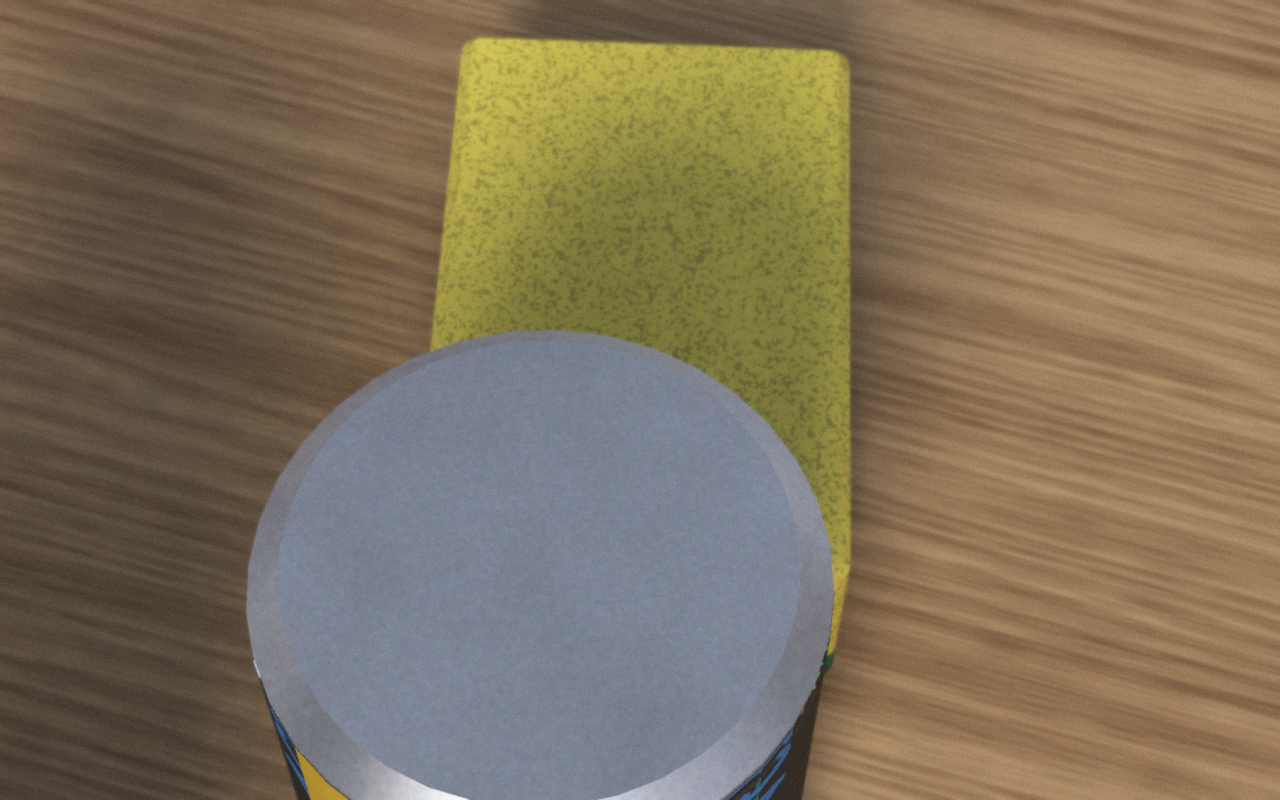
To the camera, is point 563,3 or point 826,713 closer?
point 826,713

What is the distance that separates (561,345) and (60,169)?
0.638 feet

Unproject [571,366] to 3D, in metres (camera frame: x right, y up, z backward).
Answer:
(-0.008, 0.004, -0.276)

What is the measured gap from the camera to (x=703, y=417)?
27.2cm

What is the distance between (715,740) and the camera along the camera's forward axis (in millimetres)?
252

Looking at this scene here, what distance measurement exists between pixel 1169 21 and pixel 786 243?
0.118m

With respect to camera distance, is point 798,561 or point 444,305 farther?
point 444,305

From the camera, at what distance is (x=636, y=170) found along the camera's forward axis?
395 mm

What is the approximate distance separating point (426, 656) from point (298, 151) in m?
0.205

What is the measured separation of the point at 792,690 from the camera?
0.257m

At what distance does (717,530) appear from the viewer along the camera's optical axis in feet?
0.869

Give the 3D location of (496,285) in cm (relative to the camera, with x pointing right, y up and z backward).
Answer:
(-2.3, 1.9, -38.3)

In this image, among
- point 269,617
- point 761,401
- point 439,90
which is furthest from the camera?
point 439,90

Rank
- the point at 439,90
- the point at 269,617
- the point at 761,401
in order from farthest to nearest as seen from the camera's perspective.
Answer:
the point at 439,90 > the point at 761,401 > the point at 269,617

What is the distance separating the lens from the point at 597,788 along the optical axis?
0.249 m

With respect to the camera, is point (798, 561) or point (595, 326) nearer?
point (798, 561)

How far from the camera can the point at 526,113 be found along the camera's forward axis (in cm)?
40.1

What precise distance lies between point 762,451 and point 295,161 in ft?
0.642

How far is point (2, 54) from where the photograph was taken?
1.492ft

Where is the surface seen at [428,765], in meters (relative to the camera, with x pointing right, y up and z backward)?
(-0.022, -0.039, -0.250)

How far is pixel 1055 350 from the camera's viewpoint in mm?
422

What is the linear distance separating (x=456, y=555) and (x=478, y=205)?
0.138 meters
